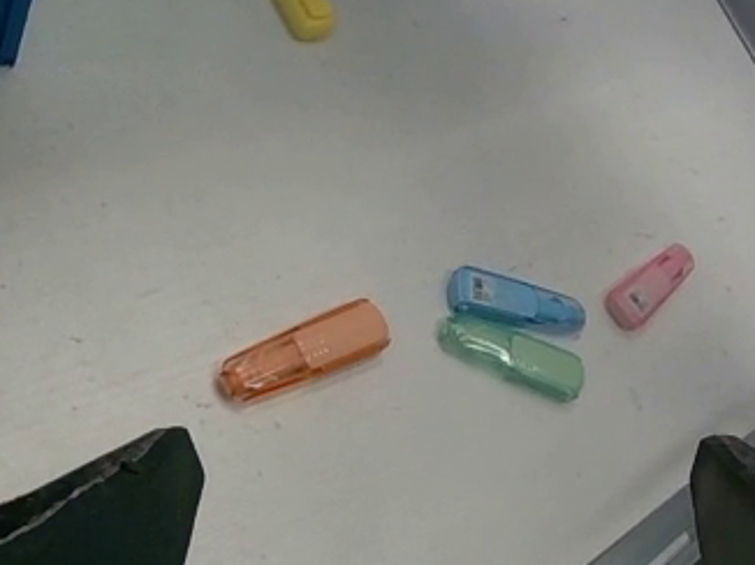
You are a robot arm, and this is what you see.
Question: I need the approach-axis distance from the fingertips to the orange-capped highlighter @ column 348, row 334.
Answer: 7.5 in

Question: Left or right of the claw is the blue highlighter @ column 487, row 295?
Answer: Right

Question: In which direction and by how much should the end effector translate sideways to align with the orange-capped highlighter @ column 348, row 334?
Answer: Left: 2.1 in

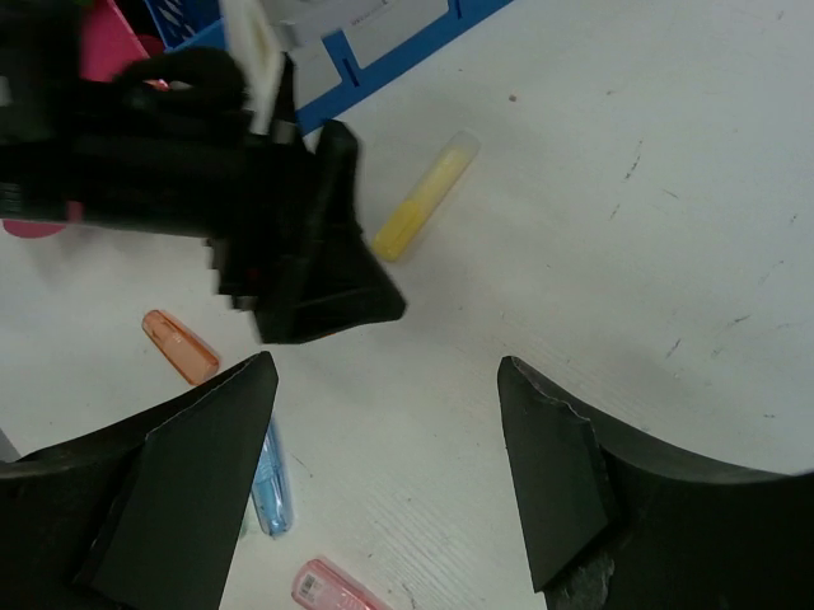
Question: I need the approach-axis distance from the fingertips to the yellow highlighter @ column 427, row 193.
Answer: 9.0 in

Question: Left or right of the claw is the yellow highlighter @ column 427, row 193?
Answer: Right

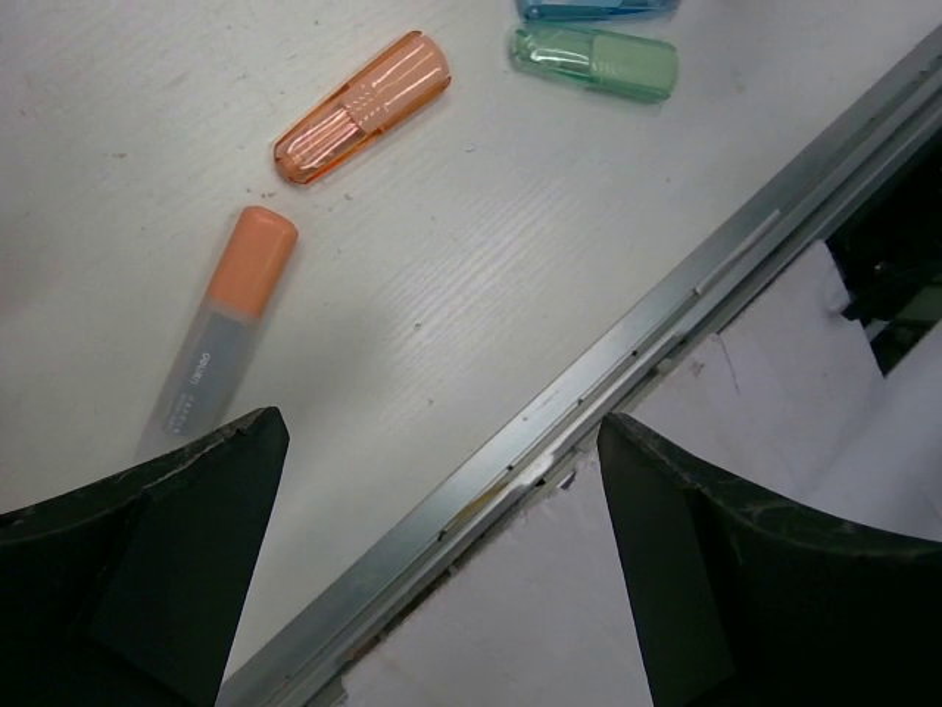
Question: I need the approach-axis distance from the fingertips to the orange highlighter @ column 409, row 74.
Answer: 6.5 in

Question: Left or right of the claw is the orange highlighter @ column 409, row 74?
Answer: Left

